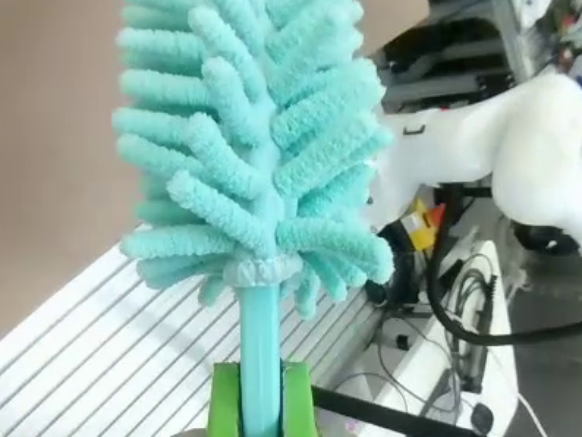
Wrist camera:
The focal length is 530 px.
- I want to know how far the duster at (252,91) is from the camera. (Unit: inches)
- About 4.9 in from the camera.
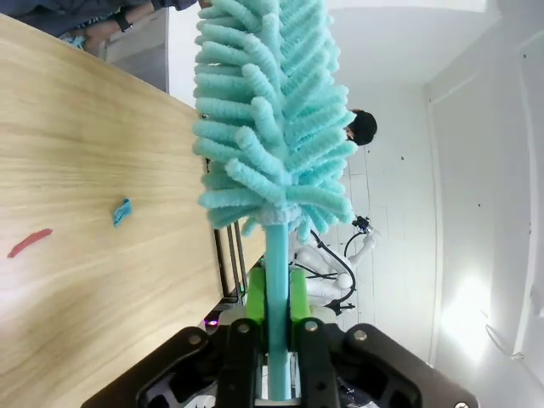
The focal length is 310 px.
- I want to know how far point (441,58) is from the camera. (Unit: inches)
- About 96.4 in from the camera.
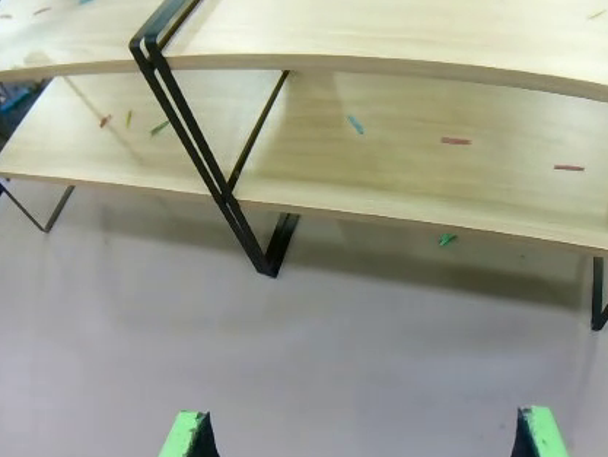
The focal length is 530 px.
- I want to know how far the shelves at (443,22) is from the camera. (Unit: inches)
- About 13.0 in from the camera.
